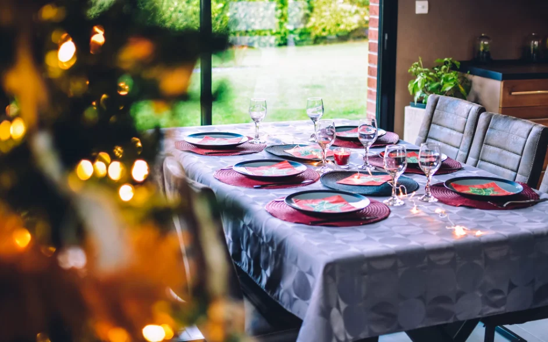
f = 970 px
Out of the folded napkin located at (325, 205) and the black plate located at (365, 189), the one that is bigger in person is the black plate.
At full length, the red napkin located at (482, 189) measures close to 0.7 feet.
The span of the wine glass located at (395, 169) along its longest direction is 0.6 feet.
In the real world, the longest dimension of the red placemat located at (344, 221) is about 1.2 feet.
The estimated width of the wine glass located at (395, 169) is 0.2 feet.
